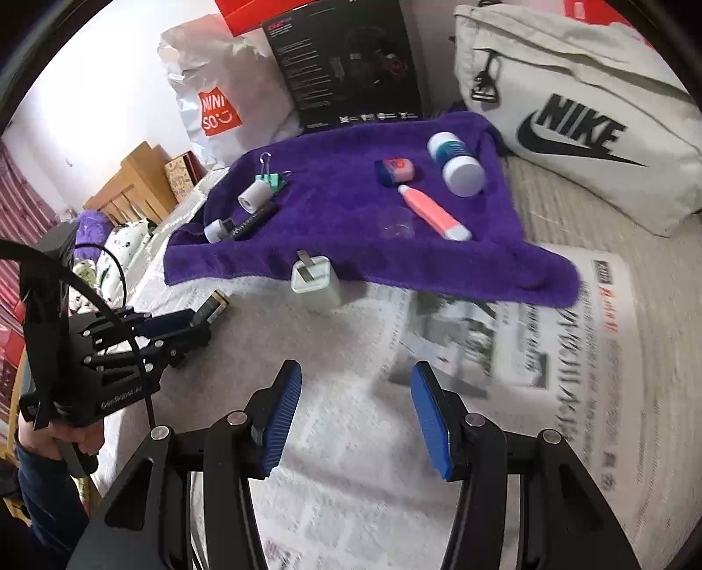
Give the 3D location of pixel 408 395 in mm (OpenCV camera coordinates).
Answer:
(30, 55, 145)

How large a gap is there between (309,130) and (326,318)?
0.384m

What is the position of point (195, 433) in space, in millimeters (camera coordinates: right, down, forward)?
(-54, 46, 71)

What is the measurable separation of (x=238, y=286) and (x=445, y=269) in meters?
0.181

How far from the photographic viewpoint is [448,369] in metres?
0.147

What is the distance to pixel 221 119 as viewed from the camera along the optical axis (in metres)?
0.324

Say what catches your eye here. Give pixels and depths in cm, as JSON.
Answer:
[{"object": "white plug adapter", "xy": [315, 281], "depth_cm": 17.4}, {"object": "purple towel", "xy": [351, 246], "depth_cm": 17.1}]

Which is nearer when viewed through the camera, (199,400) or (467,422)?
(467,422)

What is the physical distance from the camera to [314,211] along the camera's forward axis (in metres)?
0.256

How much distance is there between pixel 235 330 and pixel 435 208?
7.44 inches

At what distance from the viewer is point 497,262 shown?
0.141 meters

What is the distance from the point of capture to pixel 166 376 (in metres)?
0.193

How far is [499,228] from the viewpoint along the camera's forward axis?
0.502ft

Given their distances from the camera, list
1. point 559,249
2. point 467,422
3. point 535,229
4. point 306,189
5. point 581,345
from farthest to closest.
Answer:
point 306,189 → point 535,229 → point 559,249 → point 581,345 → point 467,422

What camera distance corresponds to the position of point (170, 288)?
26.9 cm

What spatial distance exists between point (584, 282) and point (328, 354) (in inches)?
7.46

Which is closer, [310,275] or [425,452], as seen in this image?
[425,452]

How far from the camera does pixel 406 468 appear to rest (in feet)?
0.393
